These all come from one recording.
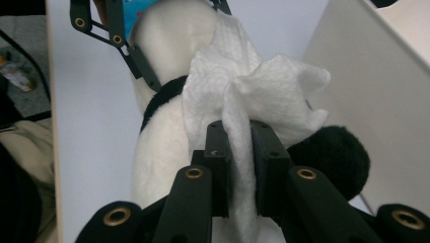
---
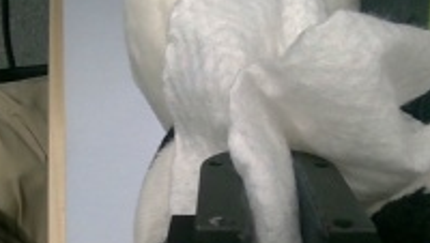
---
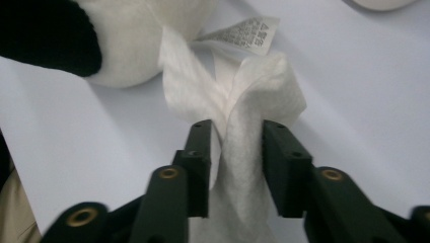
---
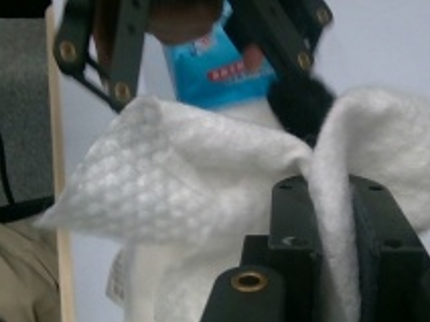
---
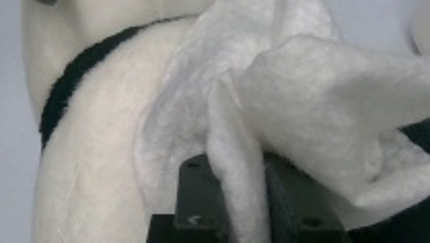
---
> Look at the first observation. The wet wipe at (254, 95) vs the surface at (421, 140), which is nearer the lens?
wet wipe at (254, 95)
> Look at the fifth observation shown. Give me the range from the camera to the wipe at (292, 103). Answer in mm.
90
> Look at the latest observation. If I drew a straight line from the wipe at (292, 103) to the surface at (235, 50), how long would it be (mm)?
23
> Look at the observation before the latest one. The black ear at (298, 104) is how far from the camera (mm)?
184
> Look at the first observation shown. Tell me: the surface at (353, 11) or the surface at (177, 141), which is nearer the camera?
surface at (177, 141)
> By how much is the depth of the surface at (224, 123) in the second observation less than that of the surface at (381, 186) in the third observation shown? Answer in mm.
42
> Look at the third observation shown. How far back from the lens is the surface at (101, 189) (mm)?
156
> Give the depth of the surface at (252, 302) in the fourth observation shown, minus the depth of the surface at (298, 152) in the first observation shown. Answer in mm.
-30
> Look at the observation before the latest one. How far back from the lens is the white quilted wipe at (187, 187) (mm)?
120
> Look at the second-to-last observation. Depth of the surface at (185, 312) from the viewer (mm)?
106
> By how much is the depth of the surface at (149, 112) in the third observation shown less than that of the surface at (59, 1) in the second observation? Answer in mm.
150
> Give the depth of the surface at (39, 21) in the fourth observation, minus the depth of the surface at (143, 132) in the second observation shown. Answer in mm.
1417
